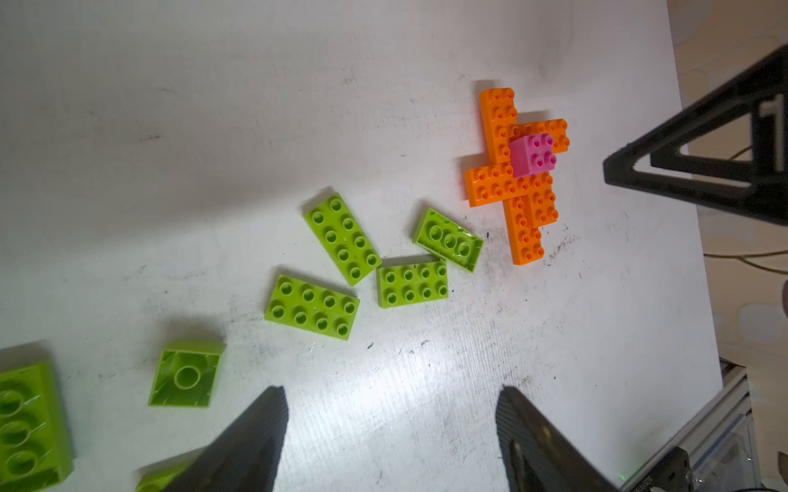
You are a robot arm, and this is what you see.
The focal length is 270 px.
### The gripper tips — how far from the green bricks?
Around 12.2 cm to the green bricks.

### How far past the fingertips, in the pointing direction, is the small square green brick?
Approx. 5.3 cm.

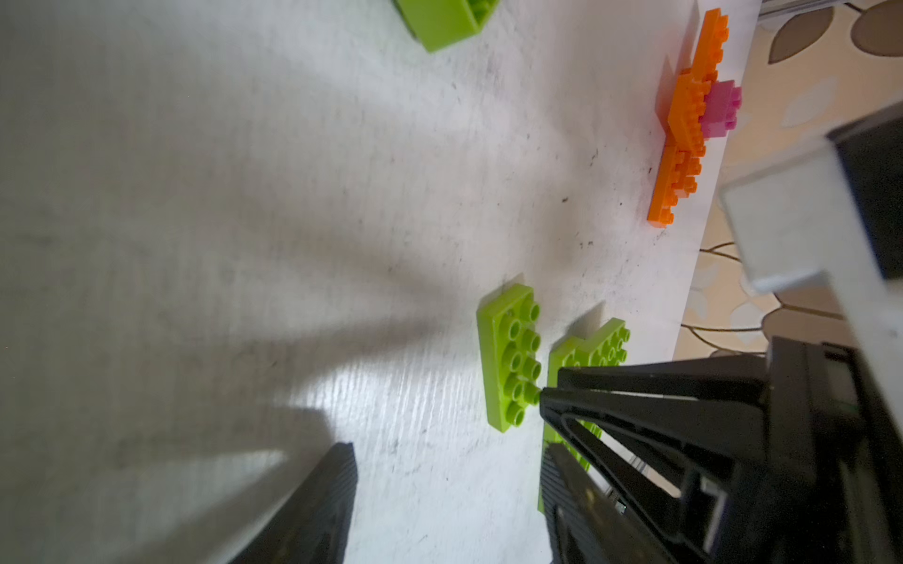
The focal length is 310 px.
### The gripper tips — how far from the pink brick near <723, 106>?
Around 33.3 cm to the pink brick near <723, 106>.

### How far past the fingertips, in the pointing direction, is the plate near <511, 356>?
Approx. 5.0 cm.

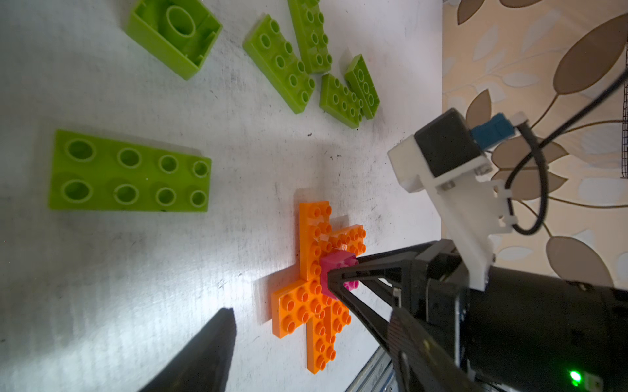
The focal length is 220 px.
### The gripper tips — how far from the small pink brick near <334, 258>?
Around 11.1 cm to the small pink brick near <334, 258>.

